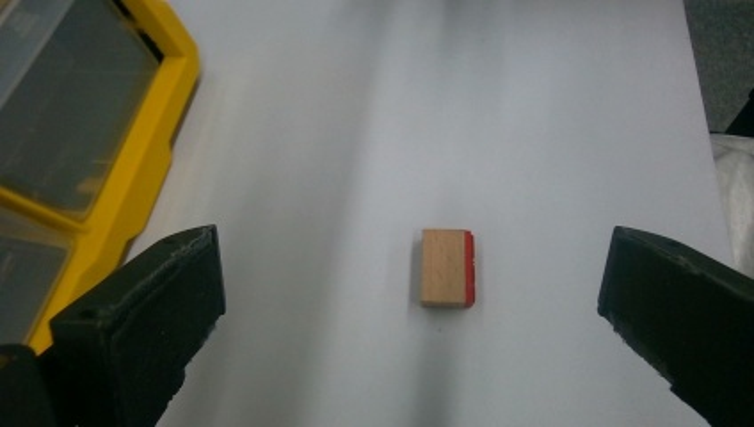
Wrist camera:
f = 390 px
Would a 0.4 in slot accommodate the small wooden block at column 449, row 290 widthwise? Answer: No
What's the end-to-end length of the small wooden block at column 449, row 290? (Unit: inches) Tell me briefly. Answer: Estimated 1.4 in.
